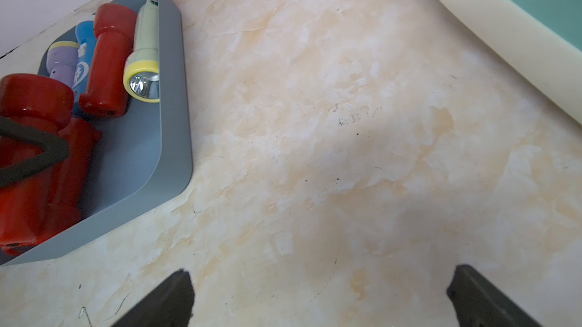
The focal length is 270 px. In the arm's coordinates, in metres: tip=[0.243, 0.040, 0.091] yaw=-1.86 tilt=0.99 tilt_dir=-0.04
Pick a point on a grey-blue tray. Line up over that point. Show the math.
Grey-blue tray: at (141, 165)
Spot straight below the gripper: (373, 286)
Error right in the picture ~ -0.223 m
Error up in the picture ~ 0.097 m
Picture right, in the arm's axes = (cos(yaw), sin(yaw)) = (cos(-1.86), sin(-1.86)) = (-0.285, -0.958)
Picture up, in the arm's axes = (-sin(yaw), cos(yaw)) = (0.958, -0.285)
Move = error right * picture right + error up * picture up = -0.223 * (-0.285, -0.958) + 0.097 * (0.958, -0.285) = (0.156, 0.186) m
Goal = tip + move = (0.243, 0.040) + (0.156, 0.186) = (0.399, 0.226) m
Distance to move = sqrt(0.156**2 + 0.186**2) = 0.243 m
Lined up before the move (within 0.02 m)? 0.243 >= 0.02, so no
